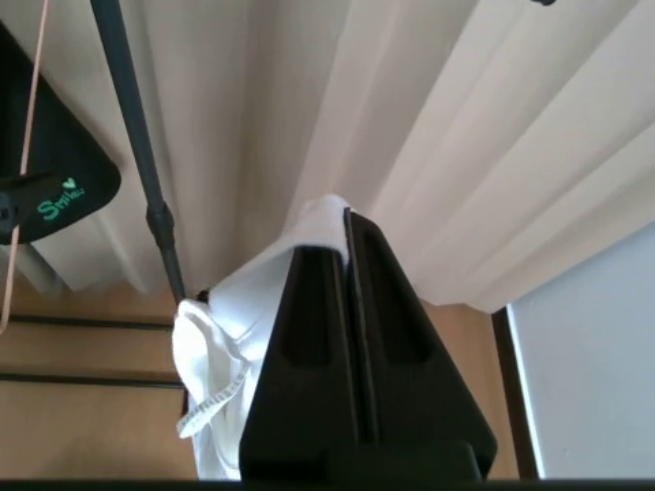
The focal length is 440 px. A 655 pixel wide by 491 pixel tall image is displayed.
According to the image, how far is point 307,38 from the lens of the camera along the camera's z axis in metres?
0.57

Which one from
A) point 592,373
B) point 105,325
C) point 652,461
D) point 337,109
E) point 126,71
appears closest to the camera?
point 126,71

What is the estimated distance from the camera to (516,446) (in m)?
1.36

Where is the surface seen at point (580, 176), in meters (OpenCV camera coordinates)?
(0.474, -0.129, 0.857)

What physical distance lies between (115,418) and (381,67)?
3.619ft

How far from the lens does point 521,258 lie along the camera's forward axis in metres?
1.20

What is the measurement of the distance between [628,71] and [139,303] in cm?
127.4

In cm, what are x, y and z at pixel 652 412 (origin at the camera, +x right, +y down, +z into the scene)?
(67.4, 34.7, 94.9)

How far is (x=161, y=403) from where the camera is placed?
121.1 centimetres

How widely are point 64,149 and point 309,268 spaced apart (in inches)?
27.91

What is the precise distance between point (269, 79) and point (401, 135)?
0.736ft

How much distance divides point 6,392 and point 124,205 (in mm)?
672

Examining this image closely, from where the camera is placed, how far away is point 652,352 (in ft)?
3.15

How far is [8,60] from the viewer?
0.52m

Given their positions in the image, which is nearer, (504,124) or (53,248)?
(504,124)

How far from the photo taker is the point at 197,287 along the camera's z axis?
1.30 meters

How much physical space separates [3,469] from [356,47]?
4.137 feet

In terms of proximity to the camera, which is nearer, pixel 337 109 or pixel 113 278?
pixel 337 109

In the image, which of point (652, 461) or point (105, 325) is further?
point (105, 325)

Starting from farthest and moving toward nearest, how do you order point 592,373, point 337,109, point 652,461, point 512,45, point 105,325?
point 105,325
point 592,373
point 652,461
point 337,109
point 512,45

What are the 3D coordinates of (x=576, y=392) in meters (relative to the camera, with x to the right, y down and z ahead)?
(0.634, 0.375, 1.160)

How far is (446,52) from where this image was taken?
574mm

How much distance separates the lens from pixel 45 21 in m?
0.55
